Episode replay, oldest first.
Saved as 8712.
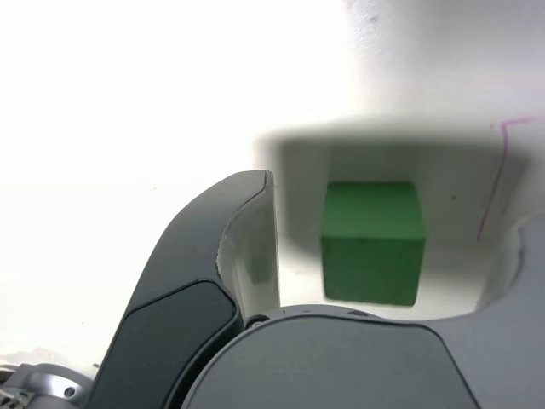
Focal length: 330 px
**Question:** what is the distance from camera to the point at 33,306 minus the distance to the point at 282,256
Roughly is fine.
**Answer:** roughly 12cm

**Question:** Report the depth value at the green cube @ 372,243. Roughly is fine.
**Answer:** roughly 13cm

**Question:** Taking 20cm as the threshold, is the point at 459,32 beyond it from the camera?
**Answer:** no

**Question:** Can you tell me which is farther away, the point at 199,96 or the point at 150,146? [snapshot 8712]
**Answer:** the point at 150,146

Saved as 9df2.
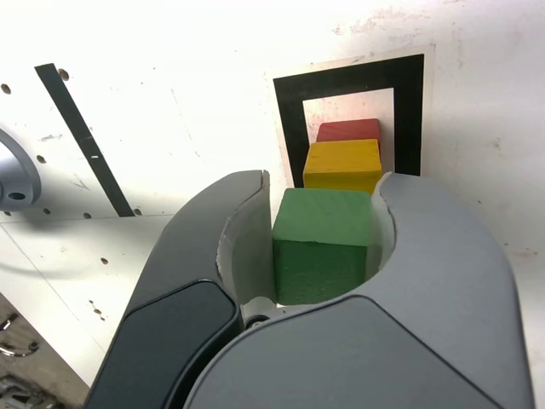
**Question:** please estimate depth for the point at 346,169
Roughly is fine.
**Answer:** roughly 17cm

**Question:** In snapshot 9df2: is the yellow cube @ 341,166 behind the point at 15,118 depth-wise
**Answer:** no

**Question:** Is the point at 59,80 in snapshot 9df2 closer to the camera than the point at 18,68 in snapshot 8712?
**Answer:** no

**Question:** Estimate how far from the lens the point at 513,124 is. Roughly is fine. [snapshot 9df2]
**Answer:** roughly 22cm

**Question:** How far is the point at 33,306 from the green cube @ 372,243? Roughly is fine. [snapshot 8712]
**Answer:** roughly 34cm

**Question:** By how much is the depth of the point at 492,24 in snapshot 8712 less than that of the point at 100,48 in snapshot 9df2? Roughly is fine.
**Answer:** 13cm

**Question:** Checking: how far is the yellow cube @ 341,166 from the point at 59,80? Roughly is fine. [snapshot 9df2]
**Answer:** roughly 24cm

